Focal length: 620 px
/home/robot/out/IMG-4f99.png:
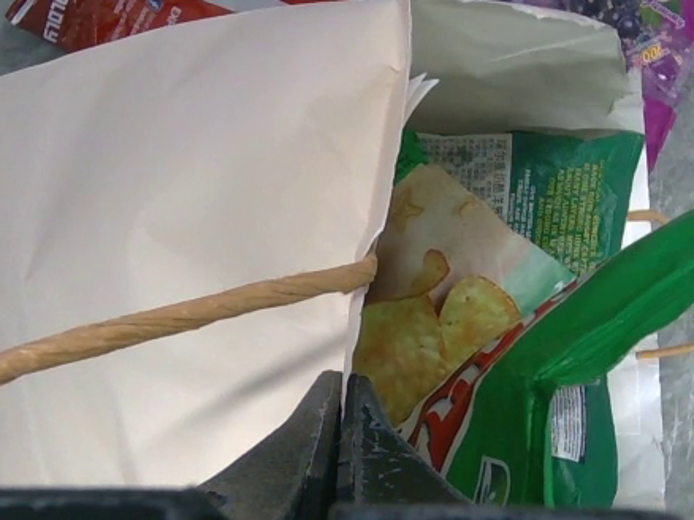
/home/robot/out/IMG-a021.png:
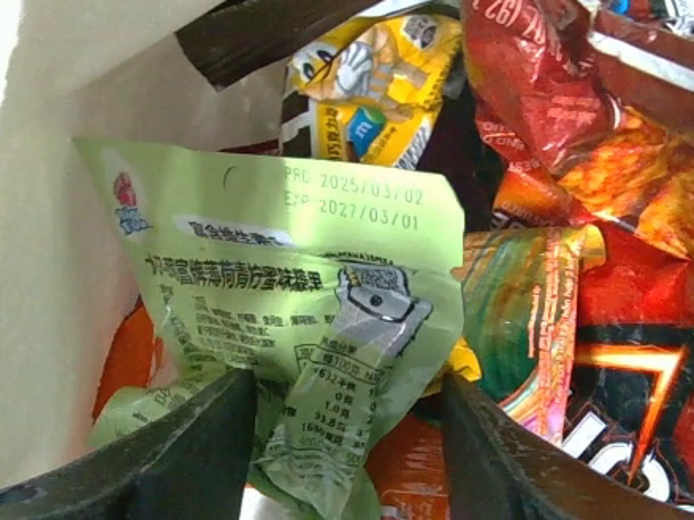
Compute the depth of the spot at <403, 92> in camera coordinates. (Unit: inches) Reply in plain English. Around 6.2 inches.
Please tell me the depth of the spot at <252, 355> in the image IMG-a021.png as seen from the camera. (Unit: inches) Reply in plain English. Somewhere near 5.7 inches.
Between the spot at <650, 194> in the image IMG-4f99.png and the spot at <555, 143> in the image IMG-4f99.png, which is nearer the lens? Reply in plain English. The spot at <555, 143> in the image IMG-4f99.png is nearer the lens.
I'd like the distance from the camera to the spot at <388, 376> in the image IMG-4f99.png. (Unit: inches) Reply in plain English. Depth: 10.8 inches.
